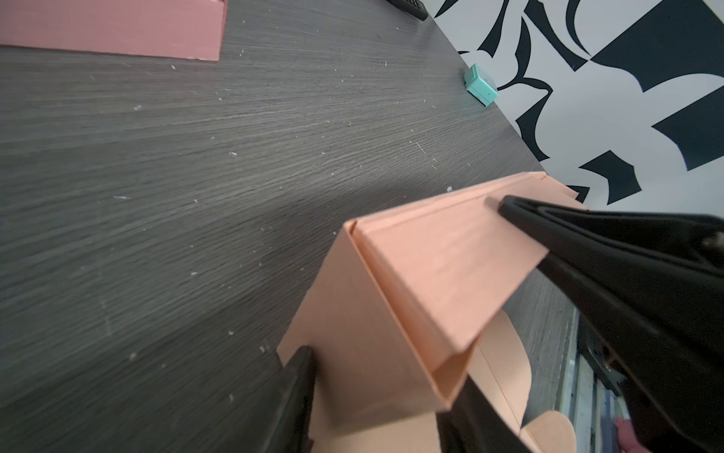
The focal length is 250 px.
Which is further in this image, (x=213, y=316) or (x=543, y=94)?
(x=543, y=94)

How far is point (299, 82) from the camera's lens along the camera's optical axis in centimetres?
23.5

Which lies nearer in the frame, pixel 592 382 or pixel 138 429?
pixel 138 429

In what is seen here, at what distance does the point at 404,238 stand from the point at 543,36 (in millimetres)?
680

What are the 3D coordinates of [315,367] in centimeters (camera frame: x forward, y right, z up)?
(9.7, -2.2, -5.4)

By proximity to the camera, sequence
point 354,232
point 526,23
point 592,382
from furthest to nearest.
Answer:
point 526,23 → point 592,382 → point 354,232

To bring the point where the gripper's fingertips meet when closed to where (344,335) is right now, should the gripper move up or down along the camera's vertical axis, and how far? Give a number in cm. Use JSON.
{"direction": "up", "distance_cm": 1.7}

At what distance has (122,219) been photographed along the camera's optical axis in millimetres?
122

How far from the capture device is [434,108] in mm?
373

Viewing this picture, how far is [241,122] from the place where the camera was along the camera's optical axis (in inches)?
7.17

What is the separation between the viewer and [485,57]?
0.609m

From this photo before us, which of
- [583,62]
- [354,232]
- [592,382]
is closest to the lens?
[354,232]

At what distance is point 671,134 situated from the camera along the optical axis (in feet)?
1.516

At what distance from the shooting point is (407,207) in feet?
0.280

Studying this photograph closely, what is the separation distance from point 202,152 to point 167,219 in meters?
0.046

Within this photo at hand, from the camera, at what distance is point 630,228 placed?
97 millimetres

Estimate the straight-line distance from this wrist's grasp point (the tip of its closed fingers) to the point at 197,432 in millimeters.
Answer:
79

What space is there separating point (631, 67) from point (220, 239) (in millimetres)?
706

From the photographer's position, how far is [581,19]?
19.22 inches

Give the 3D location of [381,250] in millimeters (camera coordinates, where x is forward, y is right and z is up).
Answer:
(66, 3, -8)

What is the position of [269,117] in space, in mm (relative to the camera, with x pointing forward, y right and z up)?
(198, -80, 72)

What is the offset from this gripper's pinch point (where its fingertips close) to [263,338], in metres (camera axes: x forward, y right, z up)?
(0.038, -0.056, -0.009)

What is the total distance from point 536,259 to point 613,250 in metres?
0.021

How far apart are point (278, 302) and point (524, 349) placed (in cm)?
23.6

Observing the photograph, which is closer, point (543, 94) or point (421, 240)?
point (421, 240)

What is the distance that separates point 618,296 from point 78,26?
26.8 centimetres

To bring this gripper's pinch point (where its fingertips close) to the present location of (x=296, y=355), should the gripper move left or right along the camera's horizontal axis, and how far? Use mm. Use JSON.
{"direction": "left", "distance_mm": 25}
